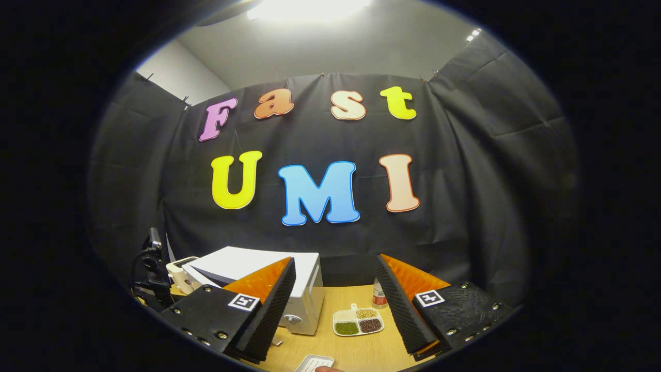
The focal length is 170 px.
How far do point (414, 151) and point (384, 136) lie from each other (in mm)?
175

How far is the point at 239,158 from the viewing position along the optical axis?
0.717m

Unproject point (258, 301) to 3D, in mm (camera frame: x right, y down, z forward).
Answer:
(-41, 72, 65)

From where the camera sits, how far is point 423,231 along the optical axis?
2.230 feet

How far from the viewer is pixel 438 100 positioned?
689 mm

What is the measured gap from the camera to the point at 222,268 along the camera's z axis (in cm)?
36.3

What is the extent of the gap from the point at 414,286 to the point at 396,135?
31.64 inches

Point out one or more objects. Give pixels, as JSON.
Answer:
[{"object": "microwave", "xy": [257, 266]}, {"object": "dish", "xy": [356, 323]}]

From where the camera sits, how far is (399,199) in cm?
71.2

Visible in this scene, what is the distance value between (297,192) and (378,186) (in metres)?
0.367

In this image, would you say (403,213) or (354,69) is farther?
(354,69)

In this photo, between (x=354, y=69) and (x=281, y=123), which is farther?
(x=354, y=69)

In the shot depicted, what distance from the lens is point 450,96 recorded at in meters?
0.587

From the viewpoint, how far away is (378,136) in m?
0.740

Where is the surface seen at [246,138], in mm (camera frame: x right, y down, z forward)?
(-442, -301, 728)

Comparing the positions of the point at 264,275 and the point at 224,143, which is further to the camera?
the point at 224,143

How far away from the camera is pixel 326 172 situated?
0.730 meters

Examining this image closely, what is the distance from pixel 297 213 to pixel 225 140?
59.9 centimetres
